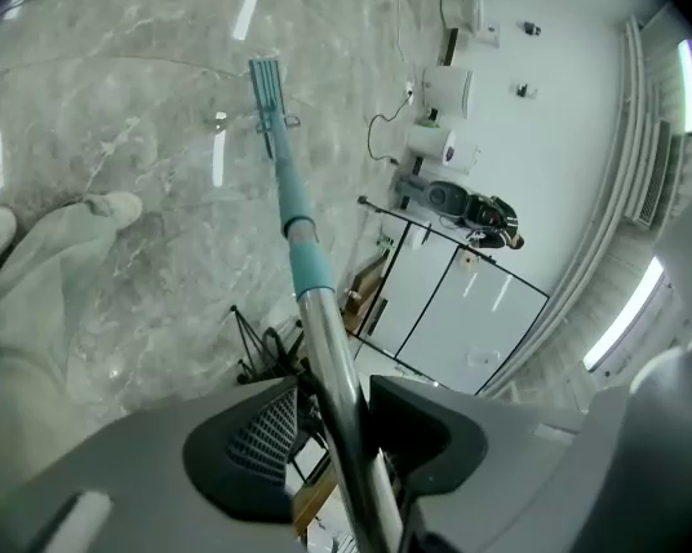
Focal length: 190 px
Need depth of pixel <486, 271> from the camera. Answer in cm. 135.7 centimetres, roughly.
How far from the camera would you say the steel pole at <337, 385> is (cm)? Roughly 8.6 centimetres.
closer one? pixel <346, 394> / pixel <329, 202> Pixel <346, 394> is closer.
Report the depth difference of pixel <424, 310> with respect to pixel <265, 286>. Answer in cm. Around 69.2 centimetres, I think.
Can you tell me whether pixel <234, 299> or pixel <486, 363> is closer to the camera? Pixel <234, 299> is the nearer one.
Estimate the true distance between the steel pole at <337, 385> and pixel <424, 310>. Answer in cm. Roughly 171.9 centimetres.
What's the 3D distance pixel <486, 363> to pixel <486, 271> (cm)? ~81.3 centimetres
